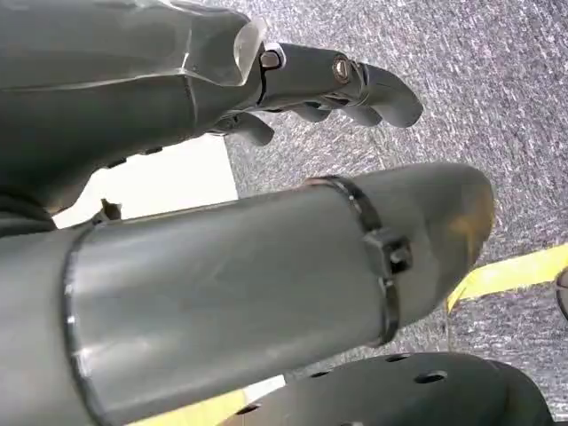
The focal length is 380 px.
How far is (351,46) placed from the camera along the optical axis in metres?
0.74

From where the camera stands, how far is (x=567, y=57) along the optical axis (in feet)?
1.47

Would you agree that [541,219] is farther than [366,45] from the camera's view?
No

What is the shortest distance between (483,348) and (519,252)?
17.7 cm

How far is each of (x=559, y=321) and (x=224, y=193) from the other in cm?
86.4

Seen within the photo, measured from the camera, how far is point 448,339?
63.8 centimetres

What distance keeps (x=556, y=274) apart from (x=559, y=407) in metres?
0.20

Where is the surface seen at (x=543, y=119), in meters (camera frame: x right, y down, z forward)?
(0.349, -0.126, 0.478)

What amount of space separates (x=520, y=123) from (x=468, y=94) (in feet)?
0.31

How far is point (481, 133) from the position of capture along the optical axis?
1.801 ft

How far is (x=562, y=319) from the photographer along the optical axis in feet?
1.60

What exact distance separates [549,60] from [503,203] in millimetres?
200

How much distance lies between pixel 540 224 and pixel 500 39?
10.57 inches

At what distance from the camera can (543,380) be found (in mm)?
518

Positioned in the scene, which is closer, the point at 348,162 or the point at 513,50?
the point at 513,50

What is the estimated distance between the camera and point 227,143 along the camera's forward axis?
117.3 cm

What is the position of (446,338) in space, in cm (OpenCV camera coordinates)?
(28.6, 22.1, 64.0)

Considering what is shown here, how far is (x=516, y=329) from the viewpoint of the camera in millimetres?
543

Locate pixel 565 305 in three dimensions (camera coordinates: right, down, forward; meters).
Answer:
(0.375, 0.124, 0.469)

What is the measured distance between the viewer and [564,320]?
48.6 cm

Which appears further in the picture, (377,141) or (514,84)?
(377,141)
